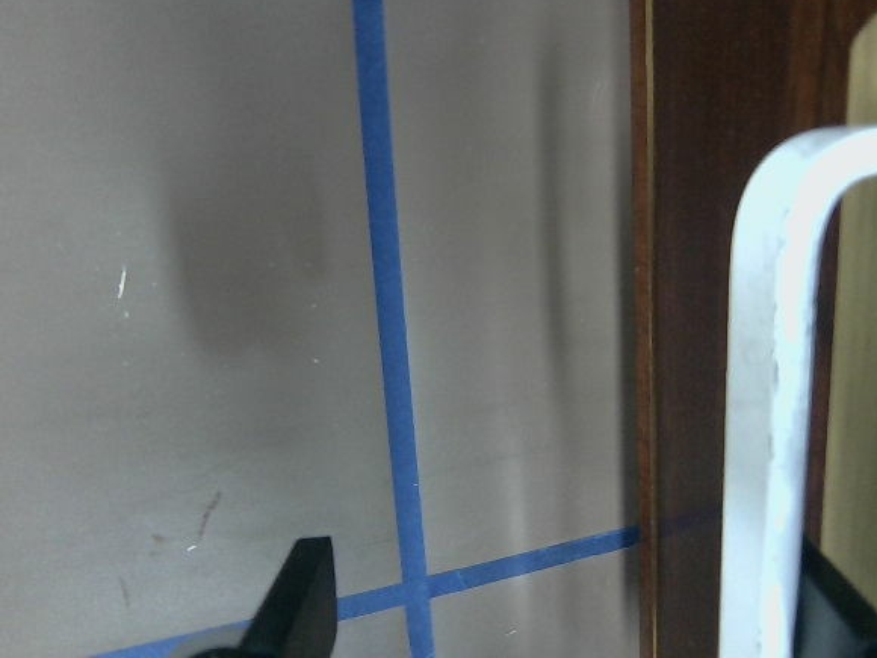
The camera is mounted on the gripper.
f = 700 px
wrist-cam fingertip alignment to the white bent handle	right by 3.9 cm, up by 8.1 cm
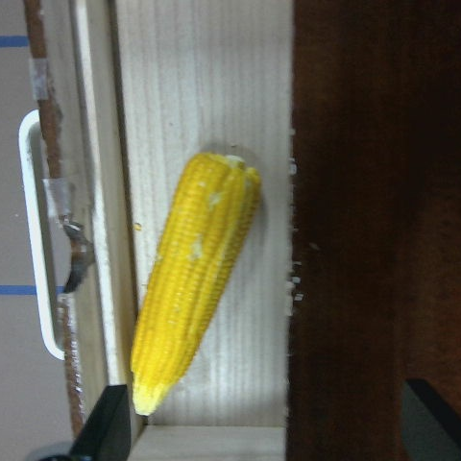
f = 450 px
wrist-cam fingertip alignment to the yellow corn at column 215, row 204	left by 2.0 cm, up by 6.2 cm
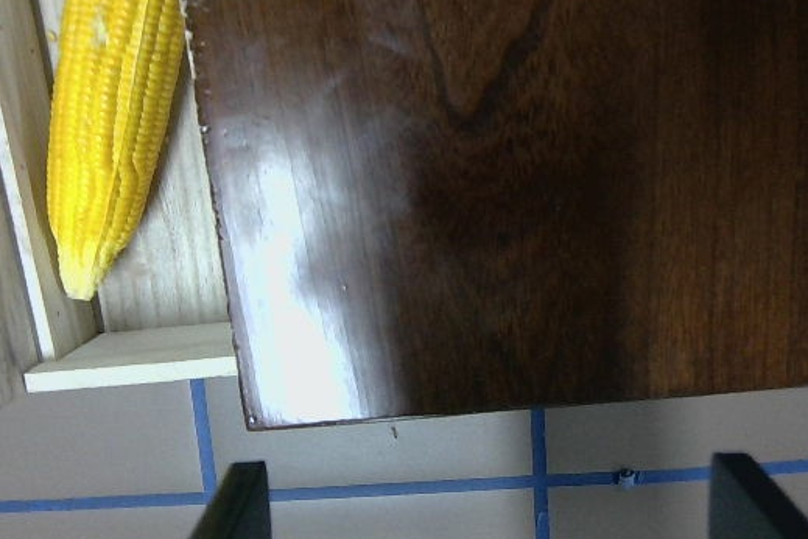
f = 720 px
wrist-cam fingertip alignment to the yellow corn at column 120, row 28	left by 14.5 cm, up by 11.9 cm
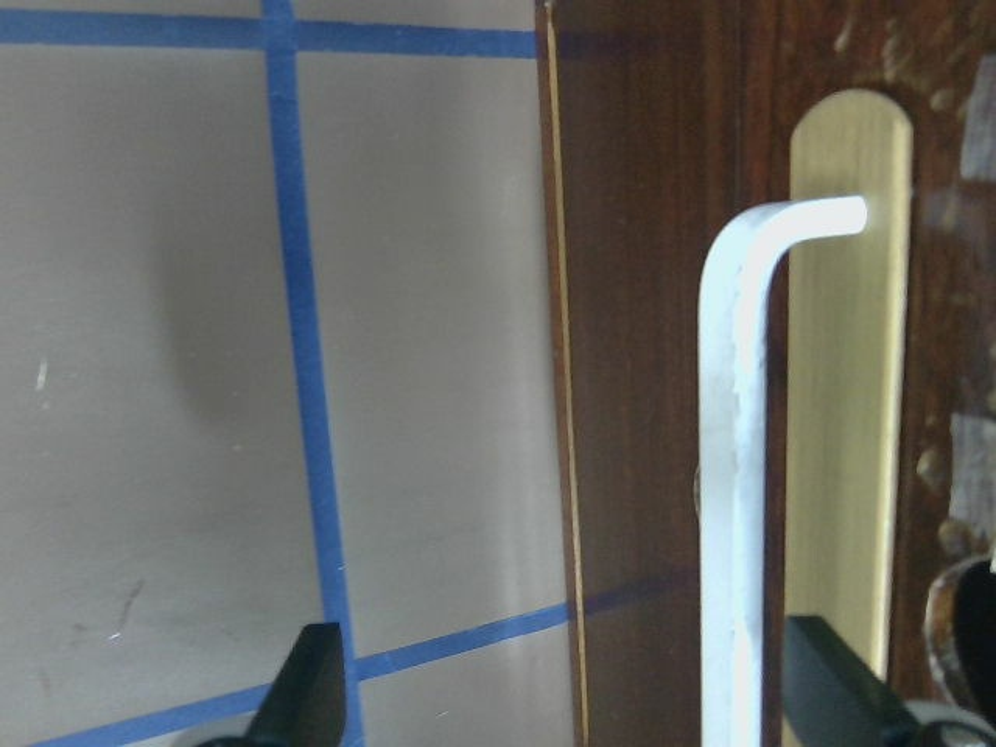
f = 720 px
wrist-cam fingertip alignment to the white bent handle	right by 4.5 cm, up by 8.8 cm
